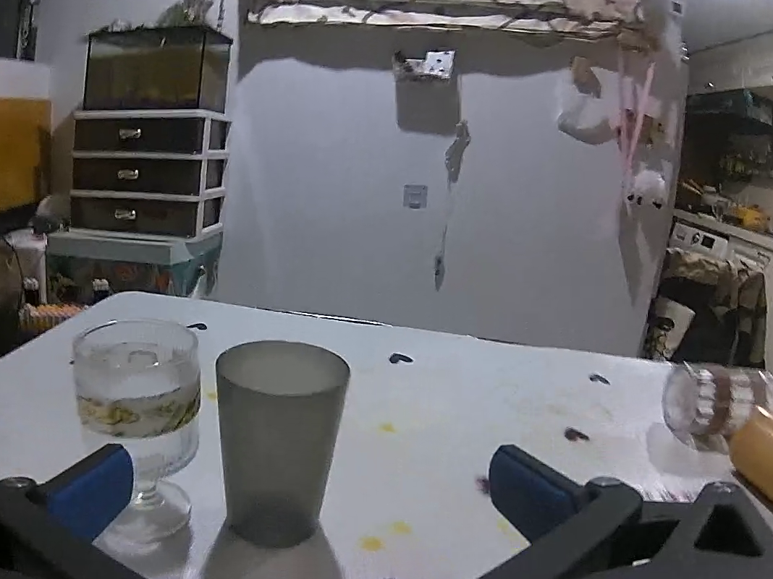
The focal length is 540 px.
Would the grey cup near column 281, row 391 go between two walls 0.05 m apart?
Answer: No.
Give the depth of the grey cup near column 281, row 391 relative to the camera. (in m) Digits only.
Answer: 0.302
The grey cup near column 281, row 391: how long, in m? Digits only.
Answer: 0.127
